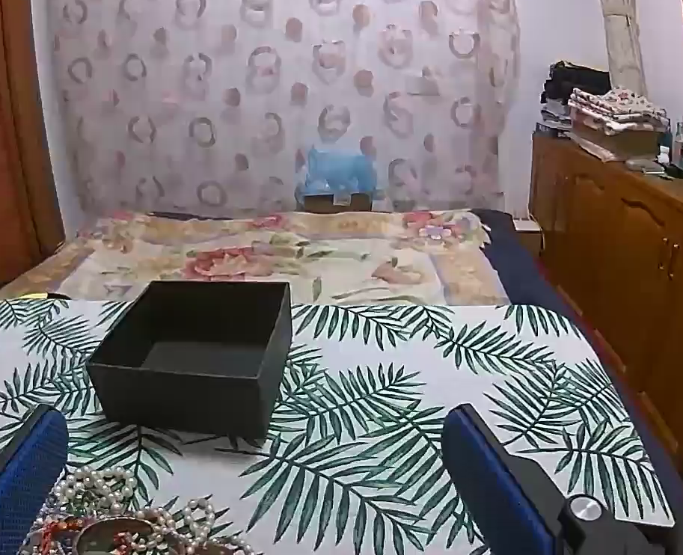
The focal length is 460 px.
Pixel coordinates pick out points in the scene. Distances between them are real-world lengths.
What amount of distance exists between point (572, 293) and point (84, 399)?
191.4 centimetres

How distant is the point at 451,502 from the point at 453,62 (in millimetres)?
2085

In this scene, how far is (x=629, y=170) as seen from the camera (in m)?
1.35

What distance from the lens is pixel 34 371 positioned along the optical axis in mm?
353

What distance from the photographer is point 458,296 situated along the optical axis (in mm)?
1083

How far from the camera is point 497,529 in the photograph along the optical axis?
81 mm

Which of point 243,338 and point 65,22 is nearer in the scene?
point 243,338

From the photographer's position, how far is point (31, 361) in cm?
36.4

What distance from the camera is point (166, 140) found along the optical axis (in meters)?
2.08

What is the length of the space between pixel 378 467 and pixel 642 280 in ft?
4.61

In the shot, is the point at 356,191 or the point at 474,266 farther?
the point at 356,191

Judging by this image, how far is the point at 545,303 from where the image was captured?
1.05 metres

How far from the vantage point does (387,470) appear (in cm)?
27.9

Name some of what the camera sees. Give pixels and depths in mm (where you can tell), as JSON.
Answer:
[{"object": "wide metal bangle", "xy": [127, 553]}, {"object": "flowered blanket", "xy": [295, 257], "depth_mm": 1293}]

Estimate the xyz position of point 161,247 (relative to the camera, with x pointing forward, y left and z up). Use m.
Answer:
(1.384, 0.566, 0.098)

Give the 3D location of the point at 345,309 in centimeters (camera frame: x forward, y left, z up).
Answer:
(45.7, -0.5, -3.1)

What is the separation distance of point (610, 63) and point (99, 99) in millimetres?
2490

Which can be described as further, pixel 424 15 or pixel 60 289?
pixel 424 15
